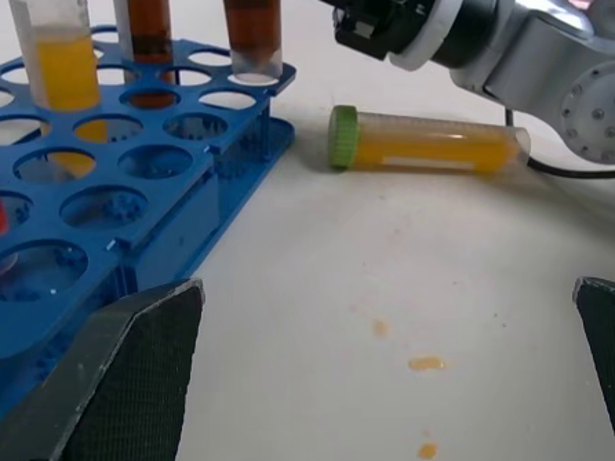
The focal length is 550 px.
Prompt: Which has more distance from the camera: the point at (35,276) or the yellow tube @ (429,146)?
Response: The yellow tube @ (429,146)

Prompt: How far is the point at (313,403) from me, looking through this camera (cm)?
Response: 18.3 cm

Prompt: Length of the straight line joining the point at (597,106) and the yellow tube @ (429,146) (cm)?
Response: 9.0 cm

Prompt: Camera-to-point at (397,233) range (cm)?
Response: 26.8 cm

